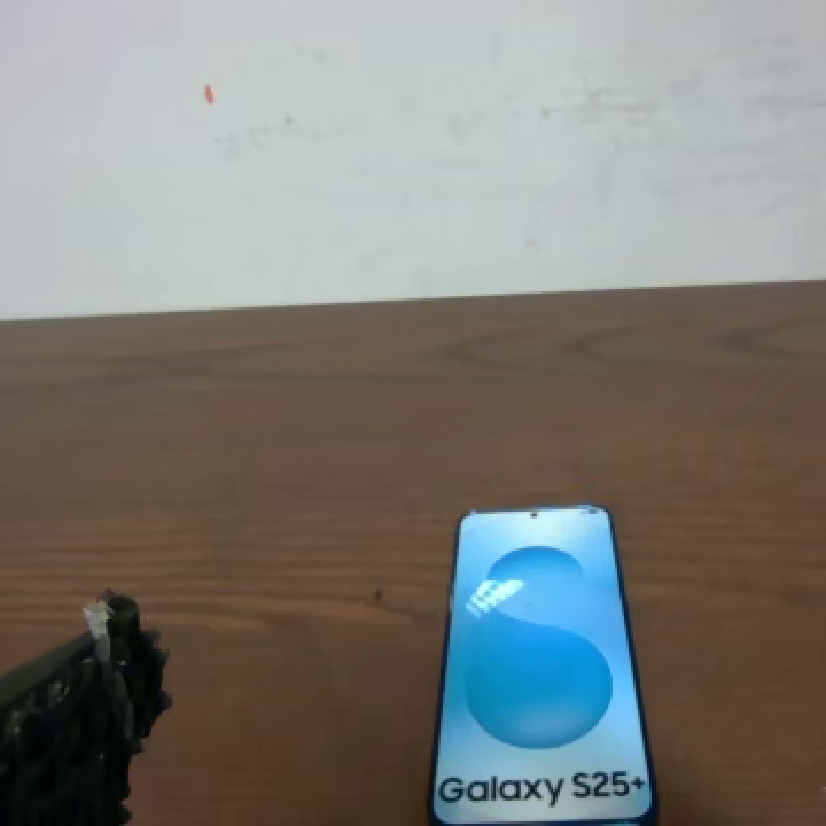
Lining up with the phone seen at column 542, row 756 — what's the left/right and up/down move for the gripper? 1.2 centimetres to the right, then 14.5 centimetres down.
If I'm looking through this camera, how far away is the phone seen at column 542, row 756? About 25.4 centimetres.
